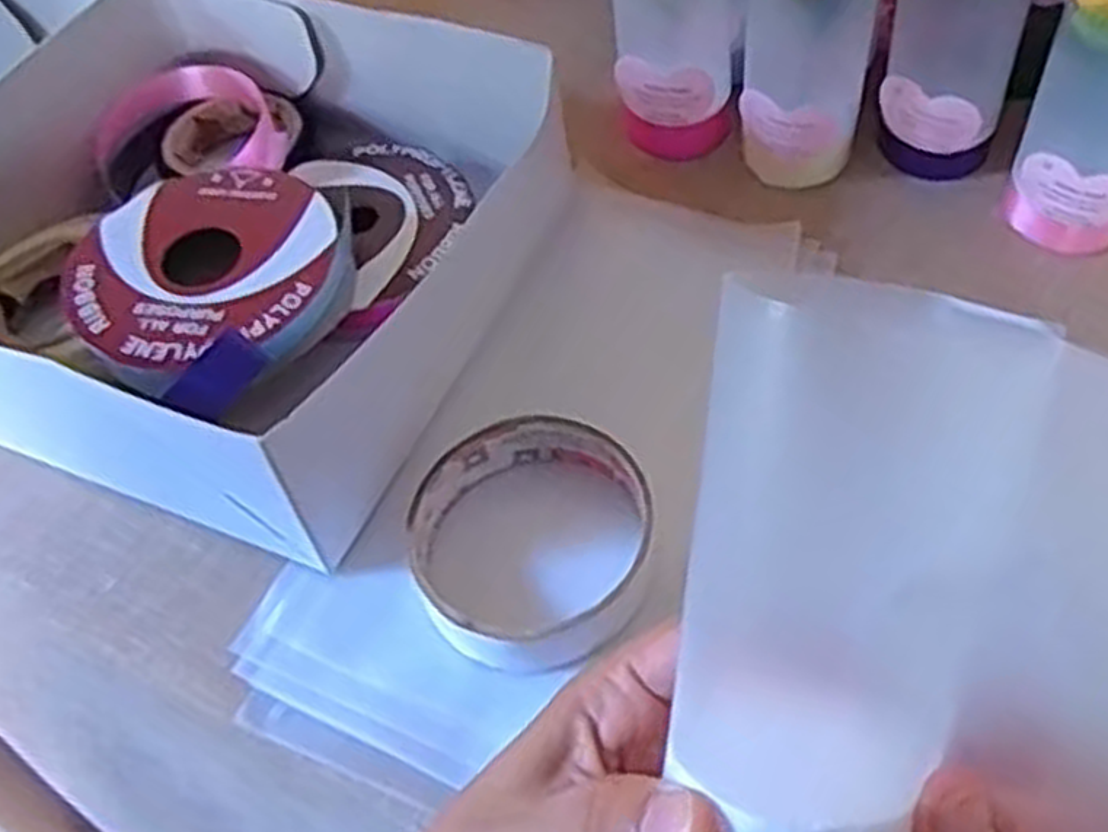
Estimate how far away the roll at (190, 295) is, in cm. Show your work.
Edges: (60, 293), (353, 293)
Actual size ≈ 11.1 cm
Size in the image = 353 - 60 = 293 px
Focal length ≈ 1100 px
Distance from the camera = focal length * actual size / size in the image = 1100 * 11.1 / 293 = 41.7 cm
